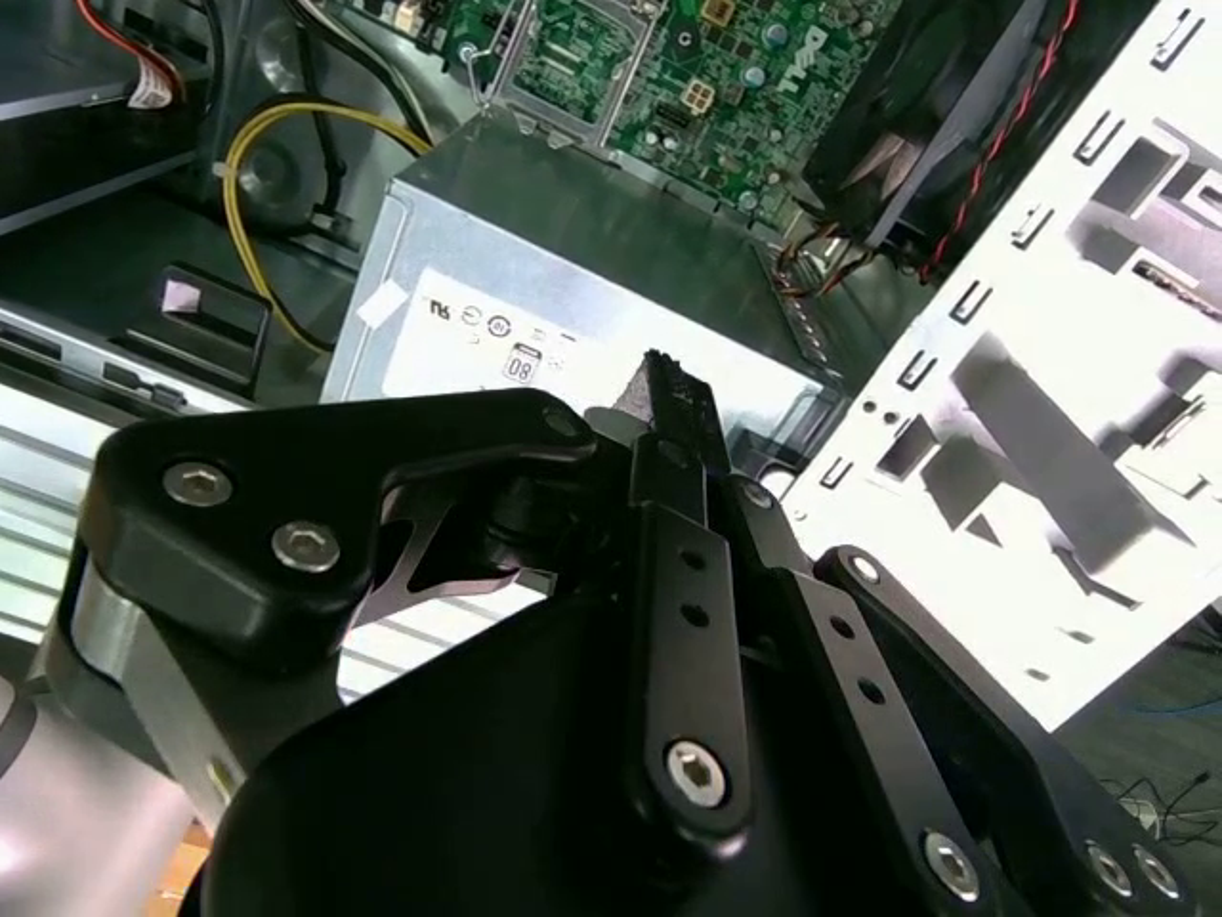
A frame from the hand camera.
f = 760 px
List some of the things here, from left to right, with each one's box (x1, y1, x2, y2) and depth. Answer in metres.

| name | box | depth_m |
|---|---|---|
| yellow cable | [221, 101, 432, 352] | 0.274 |
| silver power supply unit | [323, 117, 840, 443] | 0.206 |
| green motherboard | [426, 0, 903, 233] | 0.307 |
| white computer side panel | [785, 2, 1222, 728] | 0.356 |
| black cooling fan | [804, 0, 1155, 266] | 0.180 |

